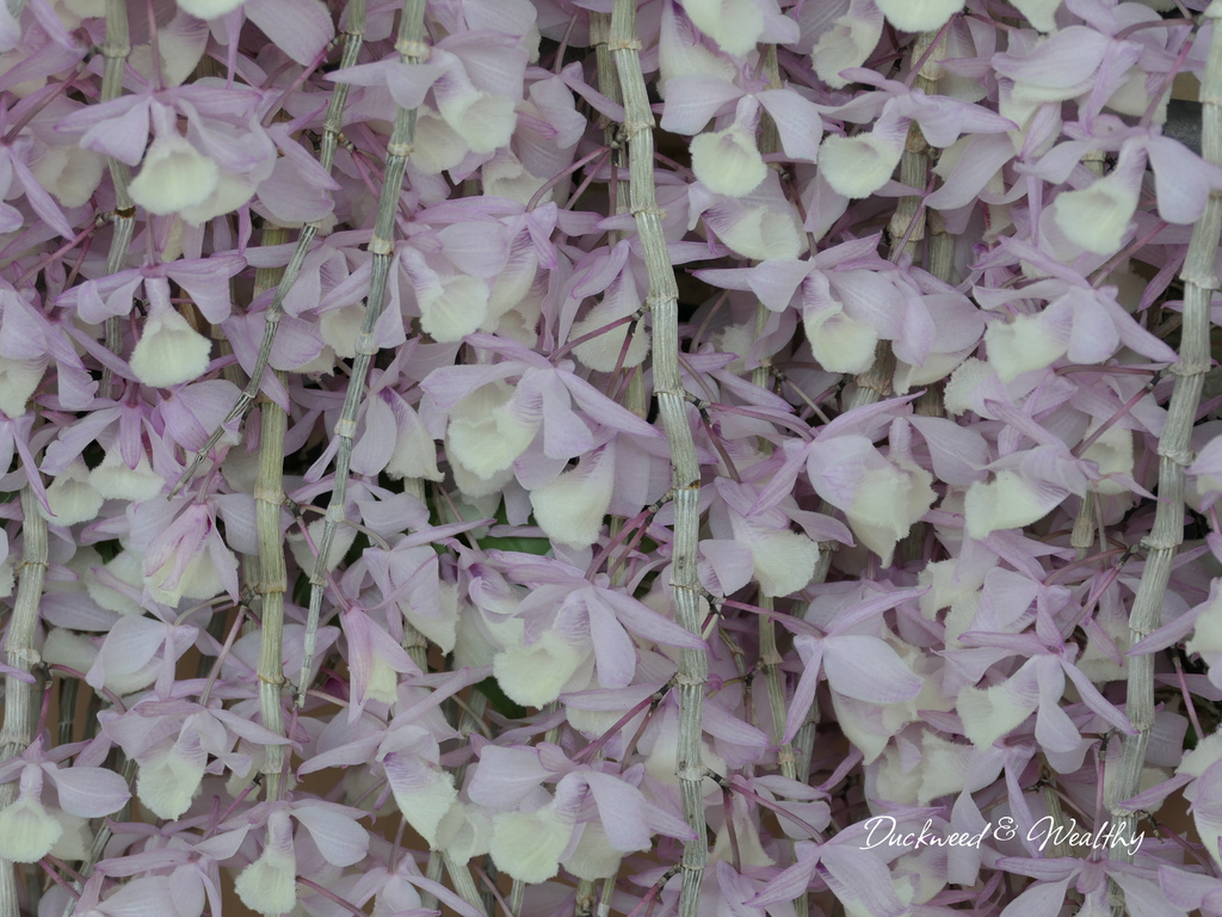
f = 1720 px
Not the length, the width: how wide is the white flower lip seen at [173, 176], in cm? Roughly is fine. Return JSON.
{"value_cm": 2}

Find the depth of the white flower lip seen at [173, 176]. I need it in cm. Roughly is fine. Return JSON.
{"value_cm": 43}

